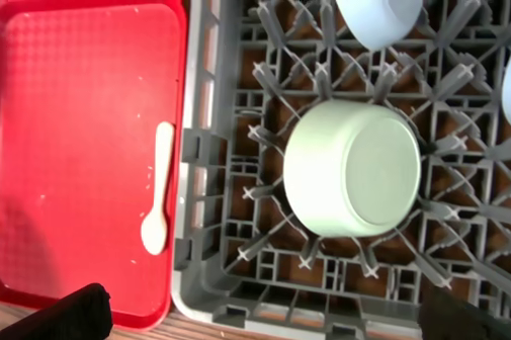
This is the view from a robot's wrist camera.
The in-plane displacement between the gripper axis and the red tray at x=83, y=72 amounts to 0.235 meters left and 0.025 meters up.
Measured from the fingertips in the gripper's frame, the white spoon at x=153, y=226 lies 0.134 meters left, 0.141 meters down and 0.262 meters forward.
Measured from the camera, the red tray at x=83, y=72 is 0.420 meters away.
